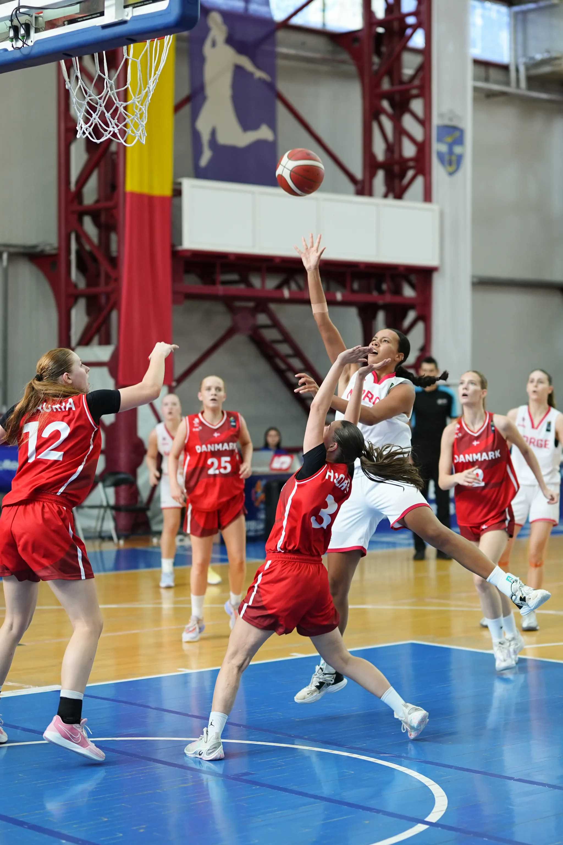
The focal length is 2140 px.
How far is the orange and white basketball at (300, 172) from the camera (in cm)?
1299.3
